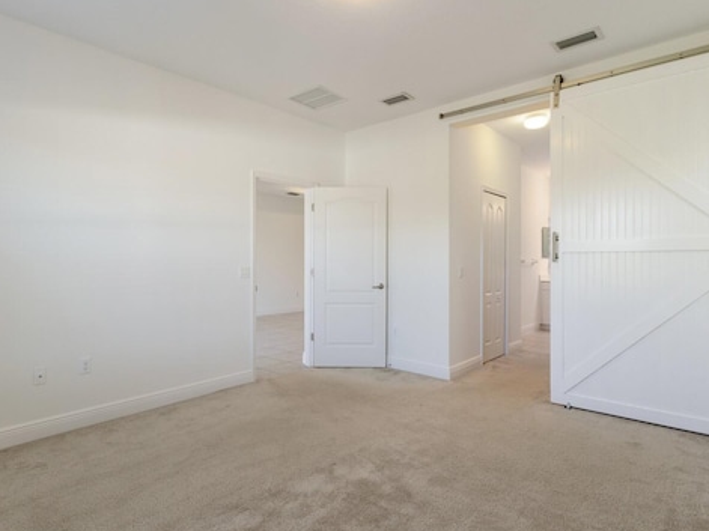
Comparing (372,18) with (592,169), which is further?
(592,169)

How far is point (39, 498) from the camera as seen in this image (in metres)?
2.06

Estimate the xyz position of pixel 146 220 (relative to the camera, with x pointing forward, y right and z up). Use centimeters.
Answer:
(336, -177, 38)

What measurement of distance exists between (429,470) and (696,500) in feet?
4.34

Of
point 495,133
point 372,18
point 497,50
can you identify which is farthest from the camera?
point 495,133

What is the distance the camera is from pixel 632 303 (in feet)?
11.5

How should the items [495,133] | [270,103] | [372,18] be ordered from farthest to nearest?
[495,133] > [270,103] > [372,18]

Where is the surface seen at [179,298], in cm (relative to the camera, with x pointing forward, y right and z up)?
(360, -157, -30)

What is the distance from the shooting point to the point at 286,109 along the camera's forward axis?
4.48m

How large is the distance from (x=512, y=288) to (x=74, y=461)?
541 cm

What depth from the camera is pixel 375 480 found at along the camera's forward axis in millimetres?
2405

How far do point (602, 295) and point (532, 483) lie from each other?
1830 millimetres

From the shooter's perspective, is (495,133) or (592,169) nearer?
(592,169)

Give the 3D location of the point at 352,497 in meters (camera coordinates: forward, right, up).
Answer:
(2.23, -0.02, -1.22)

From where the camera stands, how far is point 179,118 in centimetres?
358

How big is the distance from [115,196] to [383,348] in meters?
3.26

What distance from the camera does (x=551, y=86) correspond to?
12.6 ft

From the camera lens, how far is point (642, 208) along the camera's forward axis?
3466 mm

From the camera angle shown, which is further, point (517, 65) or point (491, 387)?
point (491, 387)

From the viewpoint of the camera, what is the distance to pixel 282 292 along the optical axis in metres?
10.1

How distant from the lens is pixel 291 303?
1029cm

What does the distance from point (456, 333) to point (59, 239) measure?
12.6 feet

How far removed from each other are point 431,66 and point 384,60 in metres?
0.44
